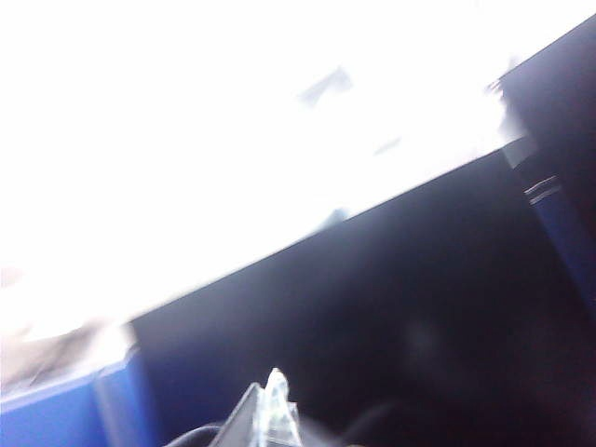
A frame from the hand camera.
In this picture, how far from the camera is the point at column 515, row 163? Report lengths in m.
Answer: About 0.421m
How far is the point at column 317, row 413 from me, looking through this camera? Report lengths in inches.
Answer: About 21.6in
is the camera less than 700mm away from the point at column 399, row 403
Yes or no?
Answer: Yes
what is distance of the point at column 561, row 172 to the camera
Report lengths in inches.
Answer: About 15.5in
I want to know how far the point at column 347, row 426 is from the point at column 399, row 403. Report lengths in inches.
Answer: About 3.1in
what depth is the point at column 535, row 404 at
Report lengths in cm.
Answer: About 42.2cm
